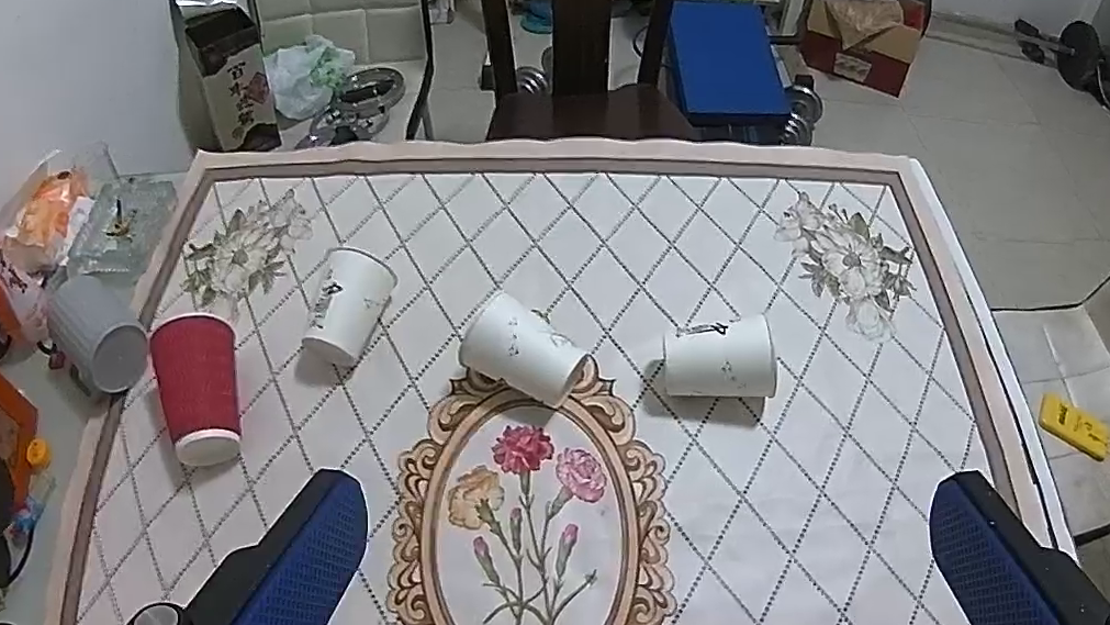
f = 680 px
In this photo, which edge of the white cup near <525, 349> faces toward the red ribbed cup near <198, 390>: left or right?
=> Left
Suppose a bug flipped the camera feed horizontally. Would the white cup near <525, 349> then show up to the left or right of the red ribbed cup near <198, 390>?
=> Left
